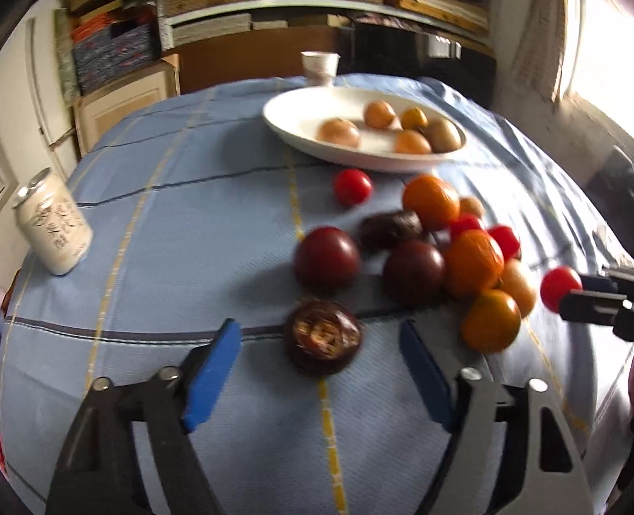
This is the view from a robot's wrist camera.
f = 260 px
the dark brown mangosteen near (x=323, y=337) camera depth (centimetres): 12.0
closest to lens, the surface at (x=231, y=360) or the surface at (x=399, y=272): surface at (x=231, y=360)
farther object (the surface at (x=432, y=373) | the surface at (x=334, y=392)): surface at (x=334, y=392)
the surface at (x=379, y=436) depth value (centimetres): 10.3
